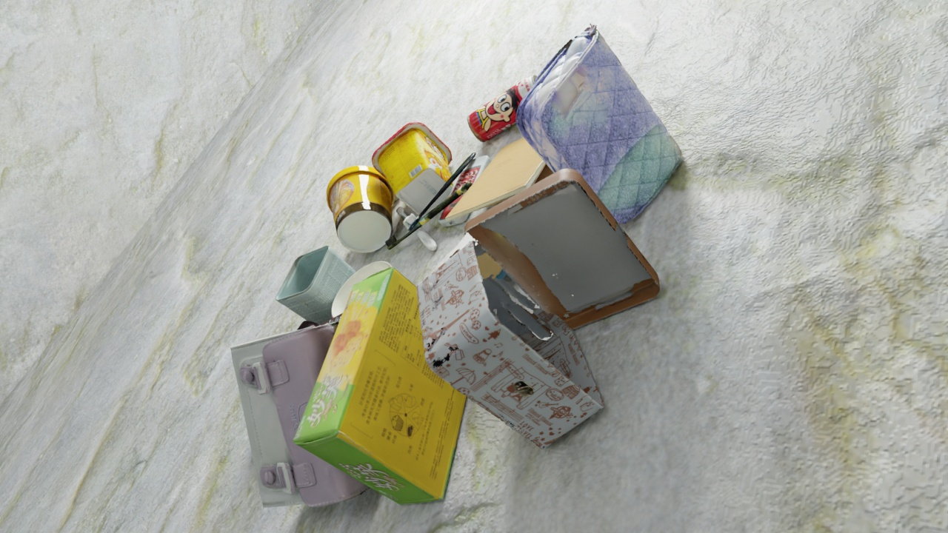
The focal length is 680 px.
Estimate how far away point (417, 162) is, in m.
1.079
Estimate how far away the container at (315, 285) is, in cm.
105.1
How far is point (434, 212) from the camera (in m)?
1.065
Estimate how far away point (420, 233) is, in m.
1.102
